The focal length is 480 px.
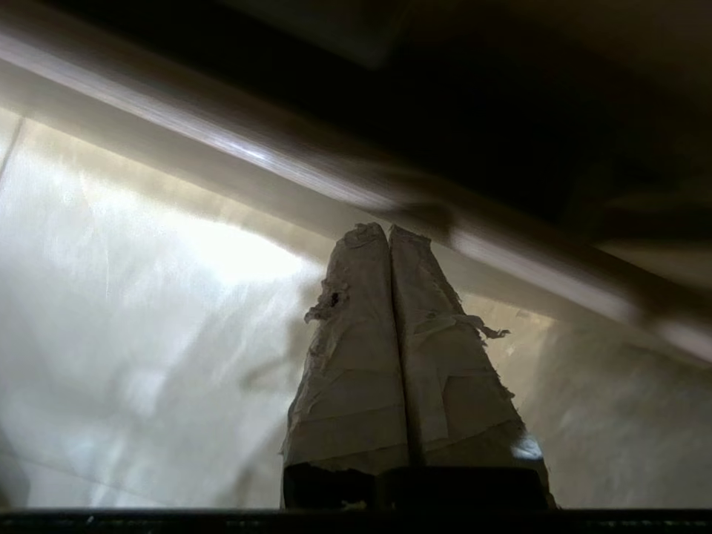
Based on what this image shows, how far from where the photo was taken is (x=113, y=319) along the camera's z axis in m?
0.541

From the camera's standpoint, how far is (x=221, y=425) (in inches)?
22.18

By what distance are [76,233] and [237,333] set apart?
0.700 feet

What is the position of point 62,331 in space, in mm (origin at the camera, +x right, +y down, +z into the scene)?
(-338, 74, 535)

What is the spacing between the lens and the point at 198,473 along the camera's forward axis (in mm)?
570

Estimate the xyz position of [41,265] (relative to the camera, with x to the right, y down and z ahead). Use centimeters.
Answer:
(-35.5, -0.1, 52.3)

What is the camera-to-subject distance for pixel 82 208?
0.520 meters

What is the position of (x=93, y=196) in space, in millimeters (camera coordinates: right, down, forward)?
(-292, -78, 520)

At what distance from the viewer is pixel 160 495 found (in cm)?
57.1

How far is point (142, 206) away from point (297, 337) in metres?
0.231

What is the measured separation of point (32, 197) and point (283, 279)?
292 millimetres

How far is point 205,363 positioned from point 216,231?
0.157m

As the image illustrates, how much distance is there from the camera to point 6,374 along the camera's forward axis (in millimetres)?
533

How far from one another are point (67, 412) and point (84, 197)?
0.254 m

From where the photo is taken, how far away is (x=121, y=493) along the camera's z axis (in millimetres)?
565

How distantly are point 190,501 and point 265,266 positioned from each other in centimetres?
31.0

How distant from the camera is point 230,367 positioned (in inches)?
21.97

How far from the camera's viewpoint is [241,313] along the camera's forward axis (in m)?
0.555
